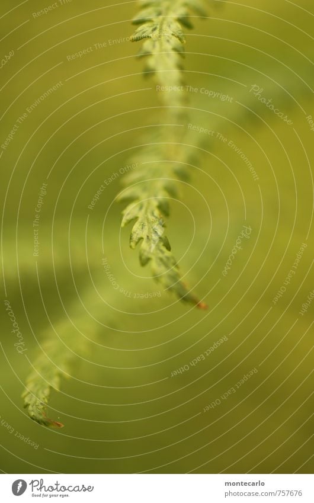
The distance between the lens and the green plant sprig at (x=156, y=209) is 139mm.
The spot at (x=75, y=393) lies at roughly 185mm from the camera.
The camera sees the spot at (x=66, y=400) at a depth of 186mm.
In this image, the depth of the spot at (x=236, y=67) is roughly 175mm.
Measured from the camera, the spot at (x=102, y=137) is 185mm away.
The direct distance between the green plant sprig at (x=156, y=209) and the spot at (x=102, y=137) works out to 52mm.
